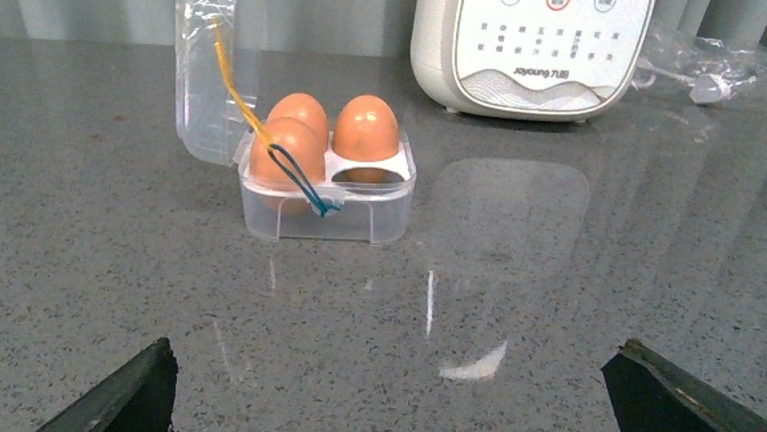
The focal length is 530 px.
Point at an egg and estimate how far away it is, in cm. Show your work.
Position in the image: (301, 107)
Opposite edges: (279, 102), (329, 127)
Size in the image = √((329 − 279)² + (127 − 102)²) = 56 px
Real size ≈ 3.4 cm
Depth = focal length × real size / size in the image = 530 × 3.4 / 56 = 32.2 cm
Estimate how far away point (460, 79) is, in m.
0.45
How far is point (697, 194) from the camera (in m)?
0.39
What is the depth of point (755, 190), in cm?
39.8
